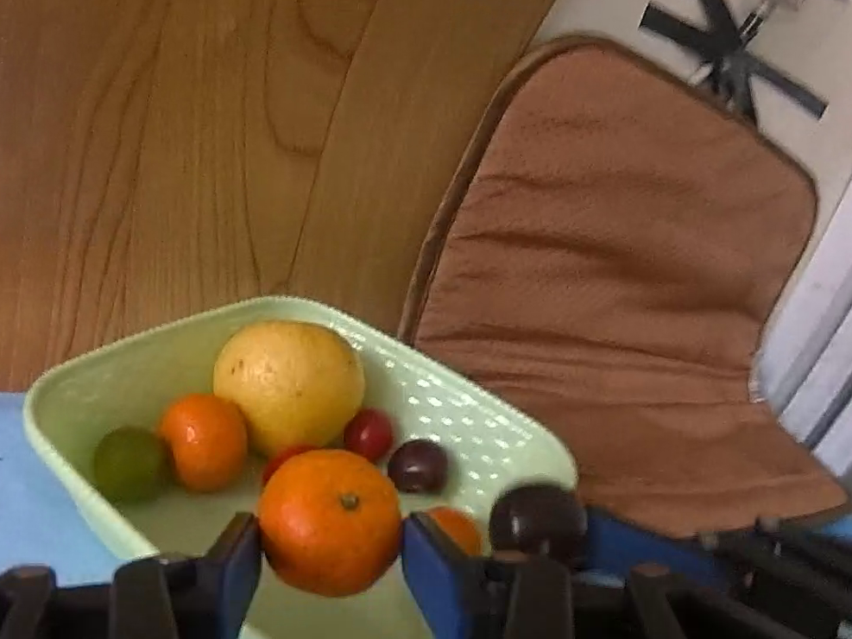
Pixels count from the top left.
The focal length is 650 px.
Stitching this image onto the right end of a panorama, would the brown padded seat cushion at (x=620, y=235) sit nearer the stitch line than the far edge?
no
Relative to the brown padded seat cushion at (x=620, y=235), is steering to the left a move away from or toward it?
away from
